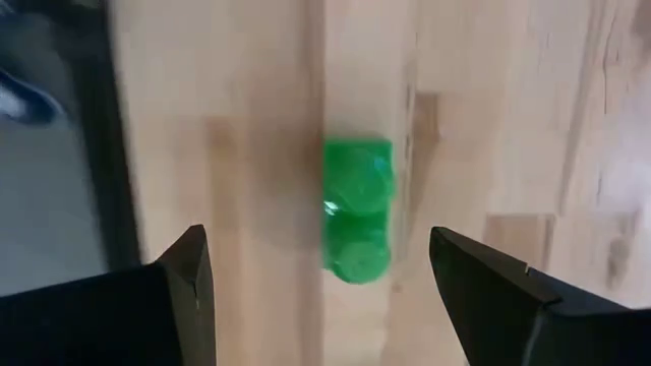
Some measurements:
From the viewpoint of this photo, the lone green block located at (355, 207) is 13.6 cm away.
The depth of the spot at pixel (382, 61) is 15.6 cm.
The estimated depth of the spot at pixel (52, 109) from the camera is 15.5 cm.
